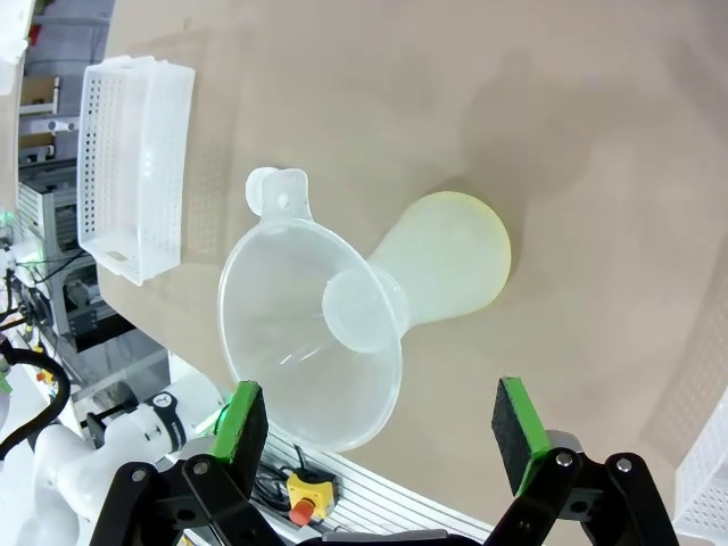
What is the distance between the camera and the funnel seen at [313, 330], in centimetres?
The depth is 21.4 cm.
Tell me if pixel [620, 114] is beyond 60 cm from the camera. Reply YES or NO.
NO
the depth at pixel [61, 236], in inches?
Somewhere near 52.3 in.
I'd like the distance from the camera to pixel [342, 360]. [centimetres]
Depth: 20.8 cm.
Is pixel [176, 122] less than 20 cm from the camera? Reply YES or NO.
NO
